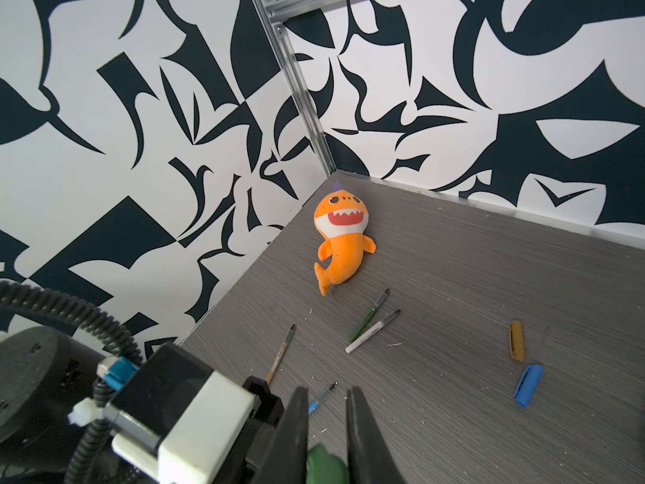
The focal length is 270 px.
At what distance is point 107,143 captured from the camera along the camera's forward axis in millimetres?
515

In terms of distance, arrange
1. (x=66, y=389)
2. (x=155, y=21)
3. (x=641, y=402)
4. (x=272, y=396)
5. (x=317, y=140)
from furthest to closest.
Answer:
1. (x=317, y=140)
2. (x=155, y=21)
3. (x=641, y=402)
4. (x=272, y=396)
5. (x=66, y=389)

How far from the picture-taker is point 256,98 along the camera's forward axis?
0.68 metres

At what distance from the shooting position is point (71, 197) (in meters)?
0.50

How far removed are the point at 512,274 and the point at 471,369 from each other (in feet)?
0.58

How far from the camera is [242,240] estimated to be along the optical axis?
30.67 inches

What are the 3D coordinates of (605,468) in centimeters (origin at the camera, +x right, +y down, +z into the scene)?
(32.5, 24.2, 29.9)

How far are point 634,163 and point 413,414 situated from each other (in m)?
0.47

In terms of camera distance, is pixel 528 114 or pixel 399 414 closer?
pixel 399 414

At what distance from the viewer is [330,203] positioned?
60.3 centimetres

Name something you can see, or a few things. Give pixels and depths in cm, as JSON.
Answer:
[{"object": "white-pink pen", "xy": [372, 331], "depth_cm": 49.1}, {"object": "orange-brown pen", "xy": [281, 354], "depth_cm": 53.5}]

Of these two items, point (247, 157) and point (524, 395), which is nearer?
point (524, 395)

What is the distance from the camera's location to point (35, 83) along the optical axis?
1.424ft

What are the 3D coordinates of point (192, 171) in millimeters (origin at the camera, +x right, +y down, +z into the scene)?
(-297, -151, 633)

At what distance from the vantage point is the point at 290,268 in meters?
0.68

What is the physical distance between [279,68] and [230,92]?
6.00 inches

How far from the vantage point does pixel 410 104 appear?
1.854 feet

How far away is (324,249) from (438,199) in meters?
0.29
